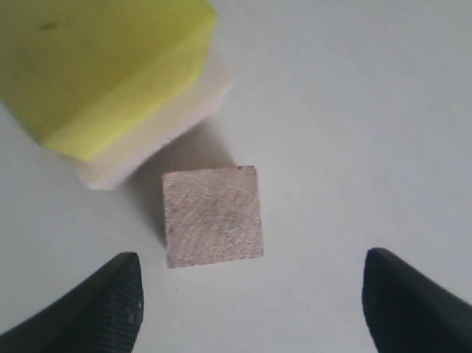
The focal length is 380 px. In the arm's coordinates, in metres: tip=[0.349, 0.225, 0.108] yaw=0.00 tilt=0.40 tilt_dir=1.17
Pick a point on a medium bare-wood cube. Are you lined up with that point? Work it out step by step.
Medium bare-wood cube: pixel (212, 204)
Where the gripper would land: (223, 238)
Gap right in the picture ~ -0.006 m
Gap up in the picture ~ 0.017 m
Picture right, in the arm's axes = (cos(yaw), sin(yaw)) = (cos(0.00), sin(0.00)) = (1.000, 0.000)
Picture up, in the arm's axes = (-sin(yaw), cos(yaw)) = (0.000, 1.000)
Move = gap right * picture right + gap up * picture up = -0.006 * (1.000, 0.000) + 0.017 * (0.000, 1.000) = (-0.006, 0.017) m
Target = tip + move = (0.349, 0.225) + (-0.006, 0.017) = (0.343, 0.242) m
Length of the move = sqrt((-0.006)**2 + 0.017**2) = 0.018 m
Lined up (within 0.02 m)? 0.018 < 0.02, so yes
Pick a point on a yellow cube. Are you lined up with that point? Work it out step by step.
Yellow cube: pixel (89, 66)
Where the gripper would land: (223, 238)
Gap right in the picture ~ -0.048 m
Gap up in the picture ~ 0.060 m
Picture right, in the arm's axes = (cos(yaw), sin(yaw)) = (cos(0.00), sin(0.00)) = (1.000, 0.000)
Picture up, in the arm's axes = (-sin(yaw), cos(yaw)) = (0.000, 1.000)
Move = gap right * picture right + gap up * picture up = -0.048 * (1.000, 0.000) + 0.060 * (0.000, 1.000) = (-0.048, 0.060) m
Target = tip + move = (0.349, 0.225) + (-0.048, 0.060) = (0.301, 0.285) m
Length of the move = sqrt((-0.048)**2 + 0.060**2) = 0.077 m
Lined up (within 0.02 m)? 0.077 >= 0.02, so no
